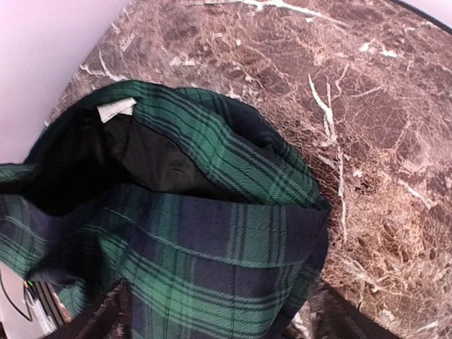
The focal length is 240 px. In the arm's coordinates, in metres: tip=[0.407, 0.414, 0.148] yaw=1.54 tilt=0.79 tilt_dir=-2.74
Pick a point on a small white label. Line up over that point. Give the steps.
Small white label: at (116, 109)
Where the gripper would land: (252, 273)
Gap right in the image ≈ -0.120 m
Gap up in the image ≈ 0.134 m
Image right, in the arm's axes = (cos(yaw), sin(yaw)) = (cos(1.54), sin(1.54)) = (0.031, 1.000)
Image up, in the arm's axes = (-sin(yaw), cos(yaw)) = (-1.000, 0.031)
Move = gap right × image right + gap up × image up = -0.120 × (0.031, 1.000) + 0.134 × (-1.000, 0.031) = (-0.138, -0.116) m
New position = tip + move = (0.407, 0.414) + (-0.138, -0.116) = (0.269, 0.298) m
Length of the move = √((-0.138)² + (-0.116)²) = 0.180 m
Lined up already (within 0.02 m)? 0.180 ≥ 0.02, so no
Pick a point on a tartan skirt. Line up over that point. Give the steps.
Tartan skirt: at (201, 272)
Where the gripper would land: (252, 273)
Gap right in the image ≈ -0.035 m
Gap up in the image ≈ -0.001 m
Image right, in the arm's axes = (cos(yaw), sin(yaw)) = (cos(1.54), sin(1.54)) = (0.031, 1.000)
Image up, in the arm's axes = (-sin(yaw), cos(yaw)) = (-1.000, 0.031)
Move = gap right × image right + gap up × image up = -0.035 × (0.031, 1.000) + (-0.001) × (-1.000, 0.031) = (0.000, -0.035) m
New position = tip + move = (0.407, 0.414) + (0.000, -0.035) = (0.407, 0.379) m
Length of the move = √(0.000² + (-0.035)²) = 0.035 m
Lined up already (within 0.02 m)? 0.035 ≥ 0.02, so no
